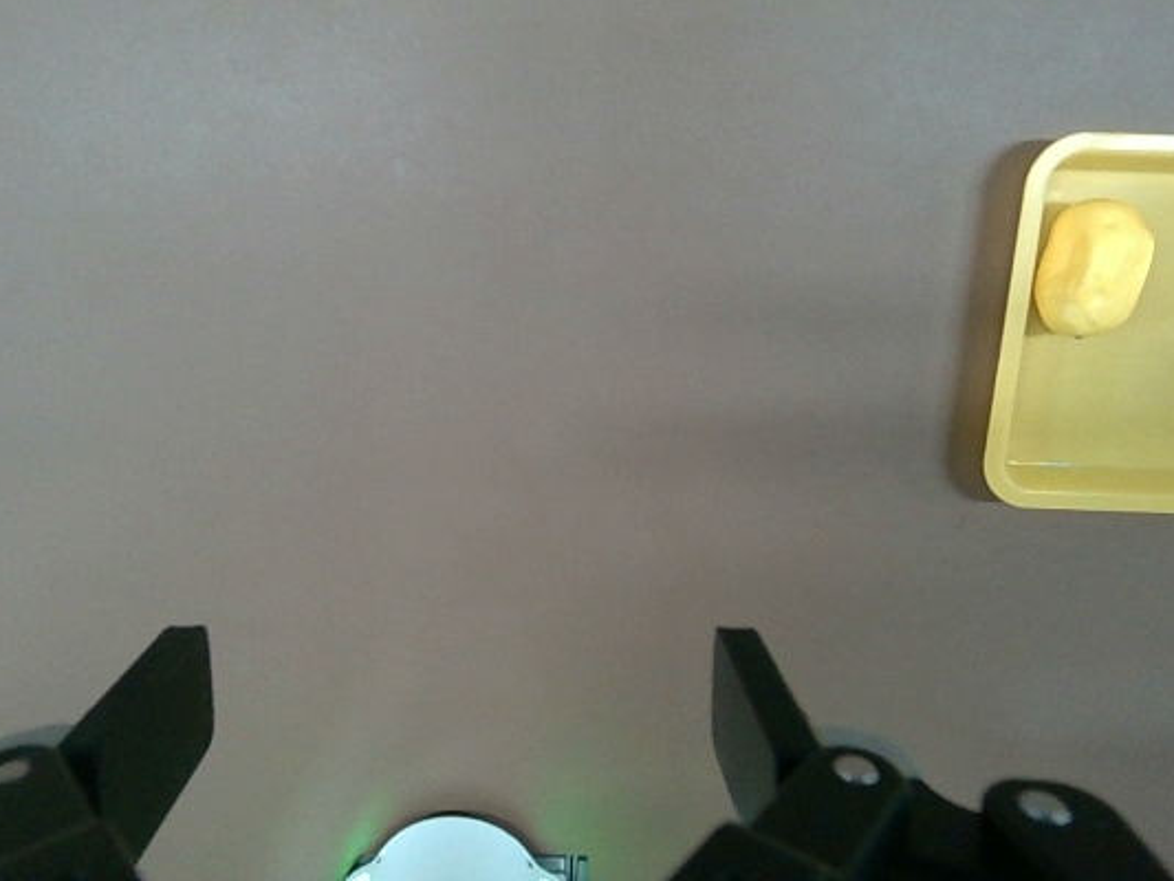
The potato at (1093, 265) length? No need to be exact. 9 cm, roughly.
